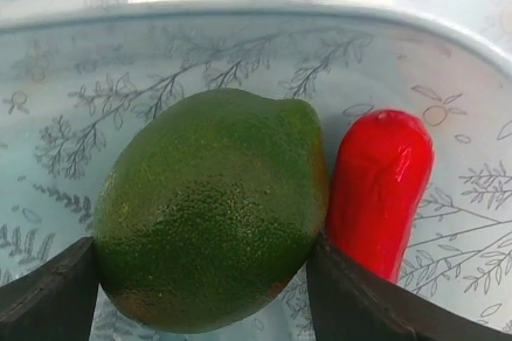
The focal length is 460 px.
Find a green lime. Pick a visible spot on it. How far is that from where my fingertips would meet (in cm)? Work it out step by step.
Where the fingertips would meet: pixel (204, 249), depth ≈ 14.9 cm
Green lime: pixel (208, 210), depth ≈ 11.6 cm
Ahead = object depth - fingertip depth = 11.6 - 14.9 = -3.3 cm
Right of the fingertips ≈ 0.1 cm
Down from the fingertips ≈ -1.4 cm
Straight-line distance = √(ahead² + right² + down²) = √((-3.3)² + 0.1² + (-1.4)²) = 3.6 cm
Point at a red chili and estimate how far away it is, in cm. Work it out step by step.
Pixel: (379, 197)
Edge pixels: (332, 176), (418, 203)
Size in pixels = √((418 - 332)² + (203 - 176)²) = 90 px
Physical size ≈ 2.8 cm
Distance from the camera = focal length · physical size / size in pixels = 460 · 2.8 / 90 = 14.3 cm
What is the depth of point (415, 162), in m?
0.138
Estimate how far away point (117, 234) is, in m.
0.125
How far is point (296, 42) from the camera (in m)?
0.166
